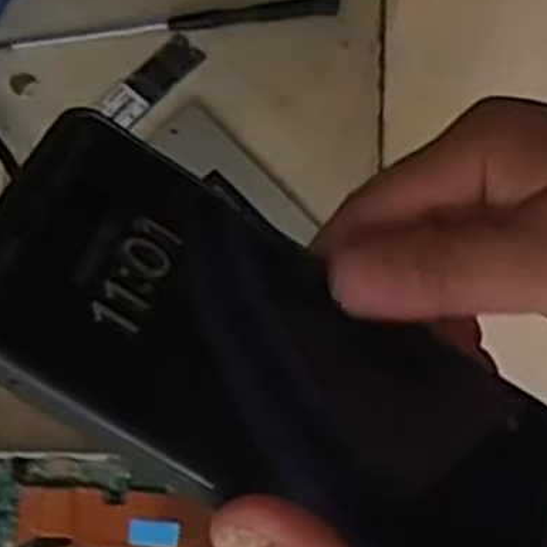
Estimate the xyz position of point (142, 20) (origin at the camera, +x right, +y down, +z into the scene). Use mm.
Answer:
(-69, -134, 537)

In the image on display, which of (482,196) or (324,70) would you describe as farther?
(324,70)

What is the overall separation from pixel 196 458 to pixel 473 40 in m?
1.503

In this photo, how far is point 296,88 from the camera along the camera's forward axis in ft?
1.731

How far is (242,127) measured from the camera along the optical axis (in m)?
0.516

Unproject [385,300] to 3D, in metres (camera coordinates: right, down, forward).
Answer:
(0.029, 0.007, 0.263)

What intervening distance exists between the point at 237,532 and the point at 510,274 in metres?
0.092

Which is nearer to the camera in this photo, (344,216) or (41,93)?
(344,216)

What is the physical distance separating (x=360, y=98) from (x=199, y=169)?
92 millimetres

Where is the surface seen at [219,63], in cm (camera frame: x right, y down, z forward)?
(-2.8, -10.9, 52.6)

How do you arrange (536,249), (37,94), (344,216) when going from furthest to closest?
(37,94), (344,216), (536,249)

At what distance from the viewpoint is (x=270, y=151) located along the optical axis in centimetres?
51.3

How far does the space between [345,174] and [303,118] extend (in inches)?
1.50

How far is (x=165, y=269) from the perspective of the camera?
24.4 centimetres

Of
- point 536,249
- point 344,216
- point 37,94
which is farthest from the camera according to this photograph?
point 37,94

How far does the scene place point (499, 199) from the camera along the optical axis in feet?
0.849

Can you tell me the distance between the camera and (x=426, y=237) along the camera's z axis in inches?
10.35

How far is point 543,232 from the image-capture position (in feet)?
0.812

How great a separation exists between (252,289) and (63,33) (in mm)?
316

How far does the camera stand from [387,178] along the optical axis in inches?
10.81

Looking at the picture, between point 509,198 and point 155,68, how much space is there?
305 millimetres

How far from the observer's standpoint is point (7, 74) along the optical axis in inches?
20.45
